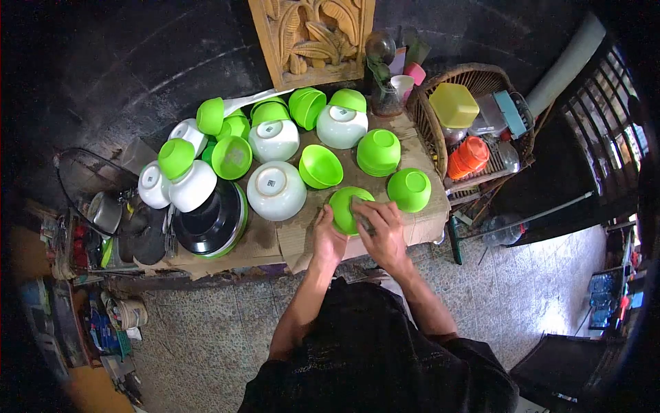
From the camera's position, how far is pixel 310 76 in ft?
1.553

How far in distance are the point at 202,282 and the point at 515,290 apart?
2751 mm

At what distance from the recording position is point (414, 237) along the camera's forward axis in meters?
0.539

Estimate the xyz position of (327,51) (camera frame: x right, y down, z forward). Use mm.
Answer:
(-12, -368, 408)

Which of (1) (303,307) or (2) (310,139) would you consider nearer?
(1) (303,307)

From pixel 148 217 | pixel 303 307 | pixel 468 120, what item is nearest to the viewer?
pixel 303 307

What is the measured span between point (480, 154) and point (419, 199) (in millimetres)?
254

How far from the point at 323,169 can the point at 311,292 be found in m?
0.293

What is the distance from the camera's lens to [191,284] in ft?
4.242

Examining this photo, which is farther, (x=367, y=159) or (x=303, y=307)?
(x=367, y=159)

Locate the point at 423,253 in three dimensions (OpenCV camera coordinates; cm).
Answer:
(66.4, 35.4, 140.5)

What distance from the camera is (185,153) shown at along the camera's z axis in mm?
415

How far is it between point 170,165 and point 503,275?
2.288 m

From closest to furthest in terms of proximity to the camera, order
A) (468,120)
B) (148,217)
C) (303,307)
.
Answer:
(303,307), (148,217), (468,120)

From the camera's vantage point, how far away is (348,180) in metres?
0.531

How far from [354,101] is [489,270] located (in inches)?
68.52

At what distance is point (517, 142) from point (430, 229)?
0.872 metres

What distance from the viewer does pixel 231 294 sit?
1317 mm

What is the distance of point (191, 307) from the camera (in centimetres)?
128.3

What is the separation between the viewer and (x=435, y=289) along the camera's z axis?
134.3 centimetres

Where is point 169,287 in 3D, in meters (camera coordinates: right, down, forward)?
(-1.356, 0.682, 1.268)

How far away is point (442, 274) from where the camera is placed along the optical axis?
1366 millimetres
